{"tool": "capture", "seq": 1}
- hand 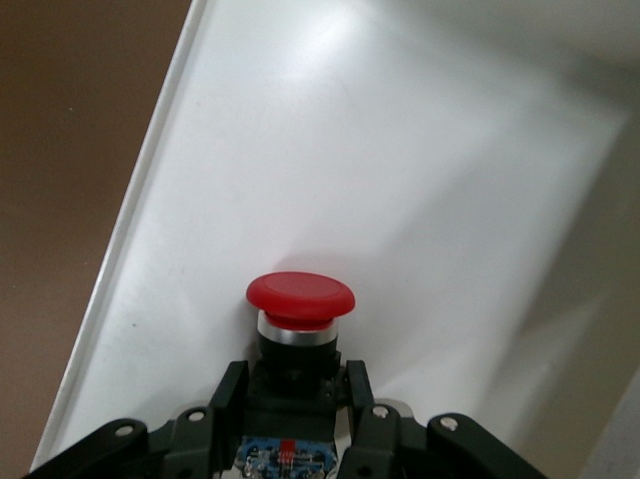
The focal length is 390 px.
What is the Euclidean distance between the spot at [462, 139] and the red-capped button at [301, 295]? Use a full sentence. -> The 3D distance between the spot at [462, 139] and the red-capped button at [301, 295] comes to 8.8 cm.
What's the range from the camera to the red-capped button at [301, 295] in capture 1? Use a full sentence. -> The distance from the camera to the red-capped button at [301, 295] in capture 1 is 13.5 cm.
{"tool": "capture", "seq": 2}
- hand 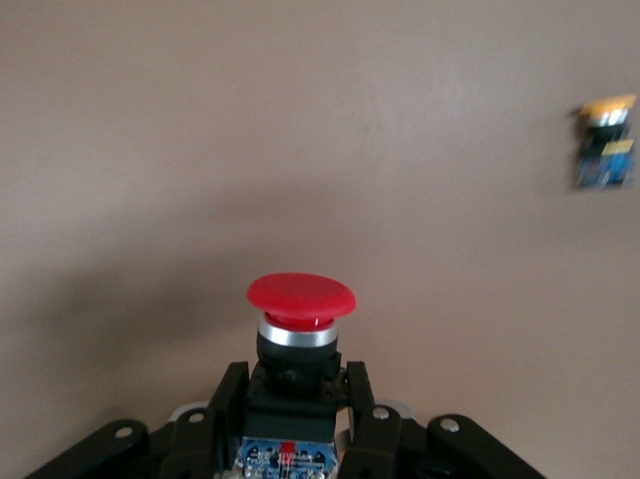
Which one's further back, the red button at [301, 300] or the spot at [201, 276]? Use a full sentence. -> Between the red button at [301, 300] and the spot at [201, 276], the one lying at greater depth is the spot at [201, 276].
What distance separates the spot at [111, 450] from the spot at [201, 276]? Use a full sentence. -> Between the spot at [111, 450] and the spot at [201, 276], the distance is 31.3 cm.
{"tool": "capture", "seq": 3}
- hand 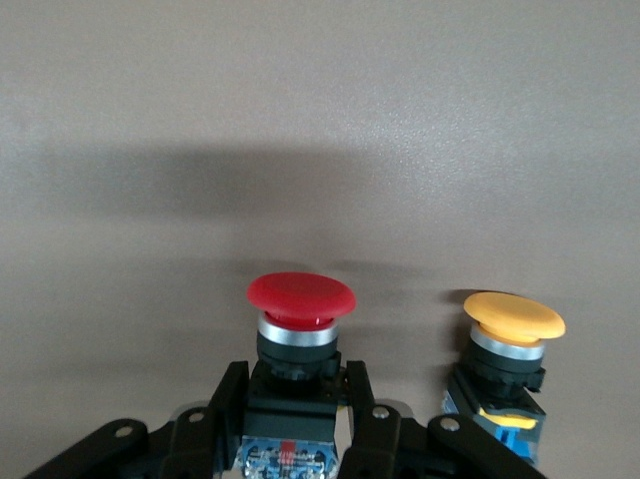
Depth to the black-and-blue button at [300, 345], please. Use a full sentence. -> The z-distance from the camera to the black-and-blue button at [300, 345] is 13.2 cm.
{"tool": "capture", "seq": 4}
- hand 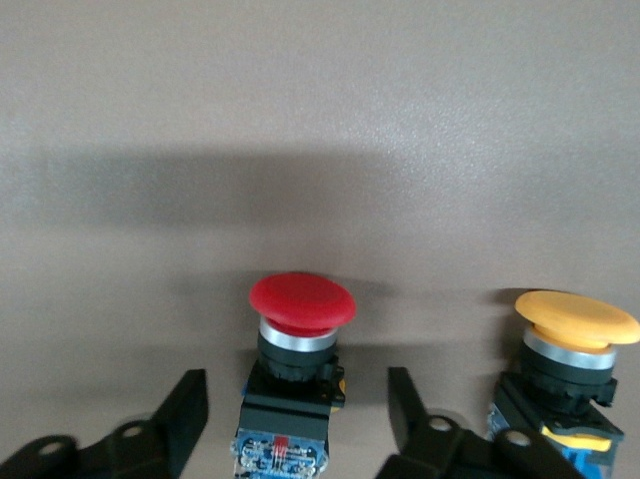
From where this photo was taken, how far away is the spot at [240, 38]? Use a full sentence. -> The camera sees the spot at [240, 38] at a depth of 14.1 cm.
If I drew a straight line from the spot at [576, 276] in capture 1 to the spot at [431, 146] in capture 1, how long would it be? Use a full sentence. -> The distance from the spot at [576, 276] in capture 1 to the spot at [431, 146] in capture 1 is 8.3 cm.
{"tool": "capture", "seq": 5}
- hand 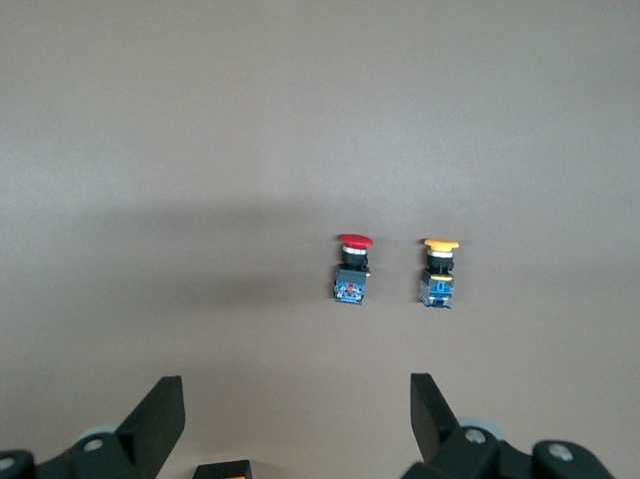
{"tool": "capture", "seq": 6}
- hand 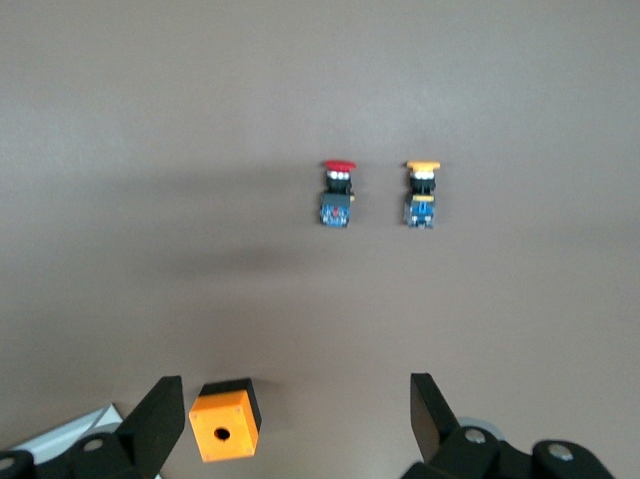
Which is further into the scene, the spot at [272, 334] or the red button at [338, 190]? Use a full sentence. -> Of the spot at [272, 334] and the red button at [338, 190], the camera is farther from the spot at [272, 334].
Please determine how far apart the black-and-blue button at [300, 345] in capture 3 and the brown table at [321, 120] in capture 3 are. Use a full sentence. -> The distance from the black-and-blue button at [300, 345] in capture 3 to the brown table at [321, 120] in capture 3 is 9.3 cm.
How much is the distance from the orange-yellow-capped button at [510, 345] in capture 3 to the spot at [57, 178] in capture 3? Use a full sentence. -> Measured point to point, the orange-yellow-capped button at [510, 345] in capture 3 and the spot at [57, 178] in capture 3 are 20.6 cm apart.
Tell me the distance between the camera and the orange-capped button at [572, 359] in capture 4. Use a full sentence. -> The estimated depth of the orange-capped button at [572, 359] in capture 4 from the camera is 13.3 cm.
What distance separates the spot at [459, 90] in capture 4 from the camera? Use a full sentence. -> In camera coordinates, the spot at [459, 90] in capture 4 has a depth of 14.3 cm.
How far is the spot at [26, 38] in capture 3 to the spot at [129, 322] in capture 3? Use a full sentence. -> The spot at [26, 38] in capture 3 and the spot at [129, 322] in capture 3 are 13.0 cm apart.
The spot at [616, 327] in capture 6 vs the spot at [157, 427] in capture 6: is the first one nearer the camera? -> No
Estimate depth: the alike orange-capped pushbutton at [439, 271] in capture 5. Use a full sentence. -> Judging by eye, the alike orange-capped pushbutton at [439, 271] in capture 5 is 44.5 cm from the camera.
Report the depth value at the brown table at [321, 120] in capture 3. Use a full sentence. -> The brown table at [321, 120] in capture 3 sits 16.4 cm from the camera.
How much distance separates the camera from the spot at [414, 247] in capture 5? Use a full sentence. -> In camera coordinates, the spot at [414, 247] in capture 5 has a depth of 46.9 cm.
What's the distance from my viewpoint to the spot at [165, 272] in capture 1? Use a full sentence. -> The image puts the spot at [165, 272] in capture 1 at a depth of 15.6 cm.
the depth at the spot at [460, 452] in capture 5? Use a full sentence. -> From where the picture was taken, the spot at [460, 452] in capture 5 is about 9.7 cm away.
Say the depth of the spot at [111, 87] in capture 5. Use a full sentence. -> The camera sees the spot at [111, 87] in capture 5 at a depth of 44.4 cm.
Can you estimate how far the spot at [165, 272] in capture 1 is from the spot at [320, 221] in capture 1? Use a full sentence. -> As the crow flies, the spot at [320, 221] in capture 1 to the spot at [165, 272] in capture 1 is 6.6 cm.
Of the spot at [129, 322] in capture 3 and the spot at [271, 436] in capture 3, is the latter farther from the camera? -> No
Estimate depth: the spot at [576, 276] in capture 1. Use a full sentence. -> The spot at [576, 276] in capture 1 sits 16.3 cm from the camera.
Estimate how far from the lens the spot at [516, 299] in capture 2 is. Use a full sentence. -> Seen from the camera, the spot at [516, 299] in capture 2 lies at a depth of 40.9 cm.
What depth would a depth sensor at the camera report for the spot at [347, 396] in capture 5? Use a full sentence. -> The depth of the spot at [347, 396] in capture 5 is 49.4 cm.
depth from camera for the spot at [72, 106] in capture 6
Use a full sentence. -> The distance from the camera to the spot at [72, 106] in capture 6 comes out to 46.2 cm.
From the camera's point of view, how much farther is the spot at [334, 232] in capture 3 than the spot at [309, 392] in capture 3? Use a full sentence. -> With the spot at [309, 392] in capture 3 set to zero depth, the spot at [334, 232] in capture 3 sits at 3.7 cm.
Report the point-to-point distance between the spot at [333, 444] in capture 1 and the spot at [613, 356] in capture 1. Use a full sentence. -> As the crow flies, the spot at [333, 444] in capture 1 to the spot at [613, 356] in capture 1 is 12.9 cm.
